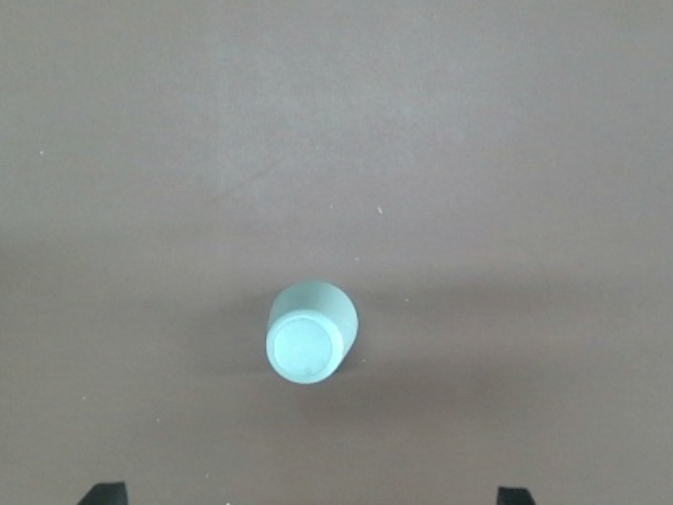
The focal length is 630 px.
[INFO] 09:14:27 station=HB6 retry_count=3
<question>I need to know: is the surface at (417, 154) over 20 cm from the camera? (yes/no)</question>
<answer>yes</answer>
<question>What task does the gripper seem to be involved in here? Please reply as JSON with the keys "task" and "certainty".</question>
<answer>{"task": "possibly approaching an object to pick it up", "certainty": "low"}</answer>
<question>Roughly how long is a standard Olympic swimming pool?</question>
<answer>A standard Olympic swimming pool is 50 metres long.</answer>
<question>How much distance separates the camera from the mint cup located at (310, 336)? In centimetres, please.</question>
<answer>45.2</answer>
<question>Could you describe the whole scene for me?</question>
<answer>A camera looks down on a plain, dull brownish-grey surface with a few tiny pale specks on it. A single pale cup-shaped object sits below the middle of the view with soft shadows around it. Two dark tips, probably the gripper's fingers, poke in at the bottom edge.</answer>
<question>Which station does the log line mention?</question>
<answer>Station HB6</answer>
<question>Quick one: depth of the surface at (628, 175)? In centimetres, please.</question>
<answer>50.9</answer>
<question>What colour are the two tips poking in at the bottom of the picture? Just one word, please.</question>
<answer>Black</answer>
